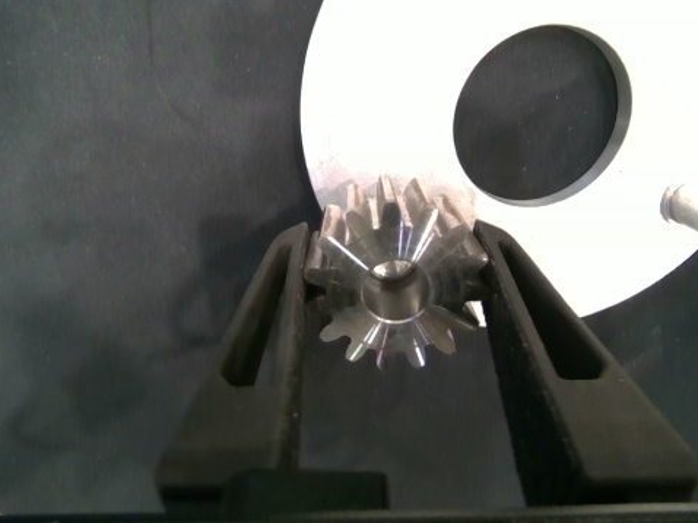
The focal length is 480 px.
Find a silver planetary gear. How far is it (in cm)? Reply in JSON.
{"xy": [396, 254], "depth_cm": 10.1}
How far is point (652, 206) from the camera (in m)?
0.144
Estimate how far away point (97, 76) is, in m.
0.137
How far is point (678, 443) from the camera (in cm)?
6.5
